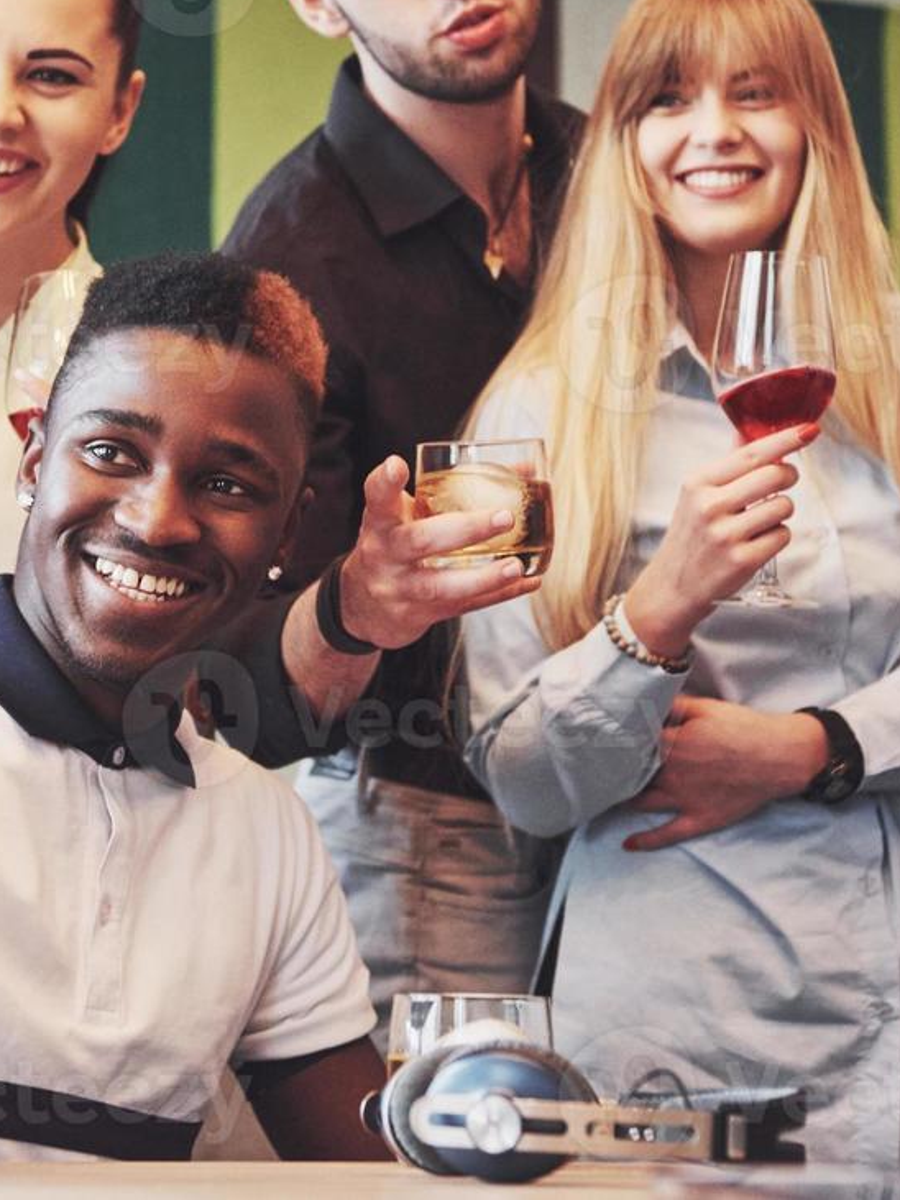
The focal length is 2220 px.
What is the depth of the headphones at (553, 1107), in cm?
134.8
